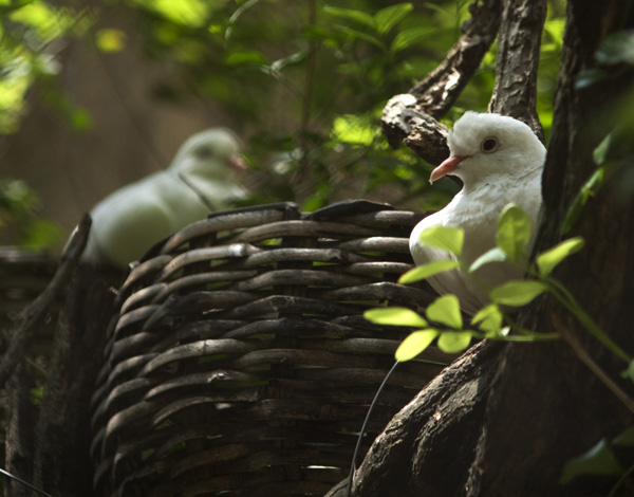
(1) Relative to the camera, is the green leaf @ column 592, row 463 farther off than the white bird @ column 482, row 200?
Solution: No.
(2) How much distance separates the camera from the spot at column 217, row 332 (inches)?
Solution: The estimated depth of the spot at column 217, row 332 from the camera is 46.7in.
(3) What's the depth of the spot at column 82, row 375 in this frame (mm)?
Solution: The spot at column 82, row 375 is at a depth of 1375mm.
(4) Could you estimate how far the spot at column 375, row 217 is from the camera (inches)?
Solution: The spot at column 375, row 217 appears at a camera distance of 47.4in.
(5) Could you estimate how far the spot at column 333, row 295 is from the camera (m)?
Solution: Relative to the camera, the spot at column 333, row 295 sits at a depth of 1.174m.
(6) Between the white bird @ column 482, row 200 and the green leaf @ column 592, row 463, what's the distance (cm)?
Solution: A string stretched from the white bird @ column 482, row 200 to the green leaf @ column 592, row 463 would measure 34.2cm.
